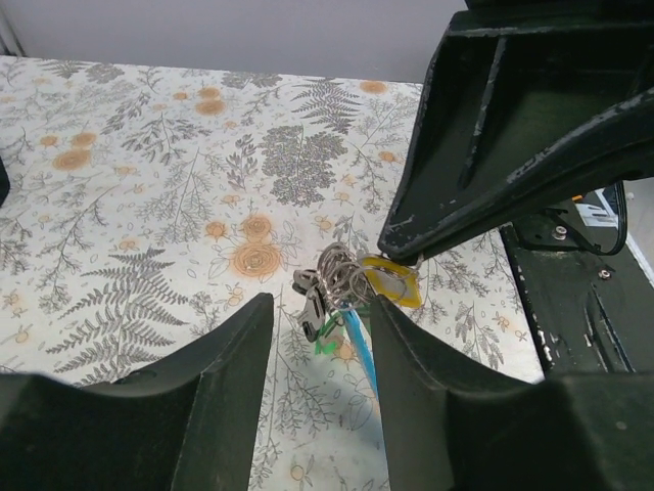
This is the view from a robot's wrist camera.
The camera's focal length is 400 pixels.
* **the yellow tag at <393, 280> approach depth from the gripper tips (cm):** 1
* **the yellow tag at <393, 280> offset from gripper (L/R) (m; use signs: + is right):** 0.03
